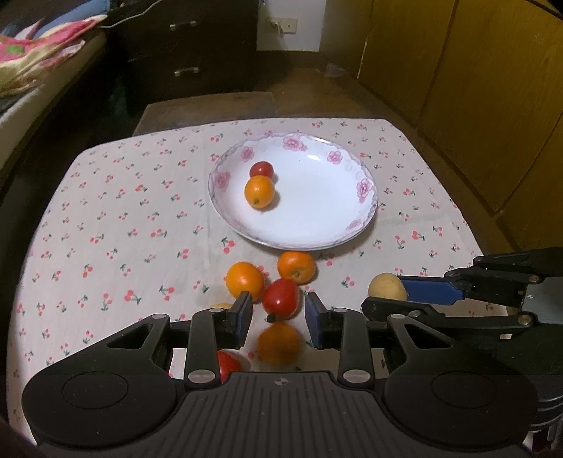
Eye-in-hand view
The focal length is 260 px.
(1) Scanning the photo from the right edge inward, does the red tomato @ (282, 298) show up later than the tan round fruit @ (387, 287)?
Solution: yes
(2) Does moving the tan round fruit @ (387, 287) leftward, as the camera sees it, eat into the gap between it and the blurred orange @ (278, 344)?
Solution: yes
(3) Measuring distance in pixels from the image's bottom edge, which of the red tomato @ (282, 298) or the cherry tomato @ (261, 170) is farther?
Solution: the cherry tomato
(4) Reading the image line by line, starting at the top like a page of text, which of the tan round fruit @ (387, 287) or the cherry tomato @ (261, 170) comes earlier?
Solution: the cherry tomato
